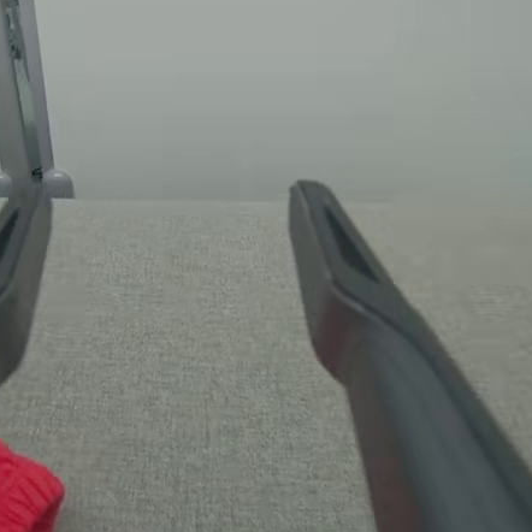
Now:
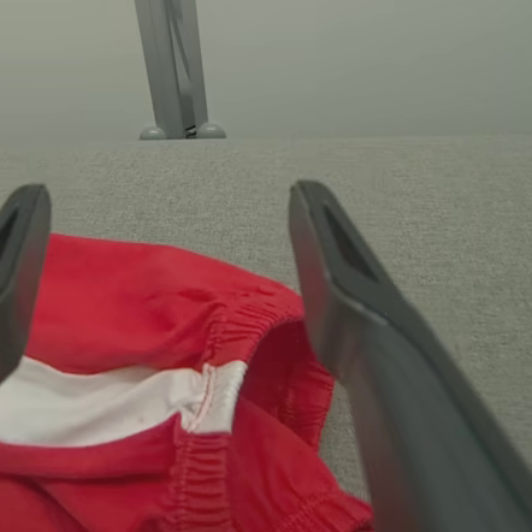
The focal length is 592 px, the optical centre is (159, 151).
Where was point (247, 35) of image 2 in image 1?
[90, 82]
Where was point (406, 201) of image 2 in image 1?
[197, 271]
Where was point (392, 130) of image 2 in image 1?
[227, 176]
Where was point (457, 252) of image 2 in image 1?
[230, 325]
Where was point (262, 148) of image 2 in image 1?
[80, 210]
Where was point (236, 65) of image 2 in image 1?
[80, 110]
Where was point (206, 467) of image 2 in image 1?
out of view
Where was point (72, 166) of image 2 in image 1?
out of view
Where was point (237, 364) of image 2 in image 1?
out of view
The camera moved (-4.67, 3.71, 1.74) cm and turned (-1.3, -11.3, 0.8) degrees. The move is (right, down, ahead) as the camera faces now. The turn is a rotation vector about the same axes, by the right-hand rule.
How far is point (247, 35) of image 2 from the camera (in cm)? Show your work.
In image 1: (90, 82)
Lens distortion: small
Without the rotation = (90, 82) rotated by (1.3, 11.3, -0.8) degrees = (206, 69)
Shift in x = 206 − 247 = -41 px
Pixels from centre = 206 − 159 = 47 px
Depth = (focal length × move right − pixels from centre × move ahead) ÷ shift = (592 × (-4.67) − 47 × 1.74) ÷ (-41) = (-2764.64 − 81.78) ÷ (-41) = -2846.42 ÷ (-41) = 69.4 cm
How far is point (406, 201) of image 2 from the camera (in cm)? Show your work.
In image 1: (197, 271)
Lens distortion: small
Without the rotation = (197, 271) rotated by (1.3, 11.3, -0.8) degrees = (319, 259)
Shift in x = 319 − 406 = -87 px
Pixels from centre = 319 − 159 = 160 px
Depth = (focal length × move right − pixels from centre × move ahead) ÷ shift = (592 × (-4.67) − 160 × 1.74) ÷ (-87) = (-2764.64 − 278.4) ÷ (-87) = -3043.04 ÷ (-87) = 35.0 cm
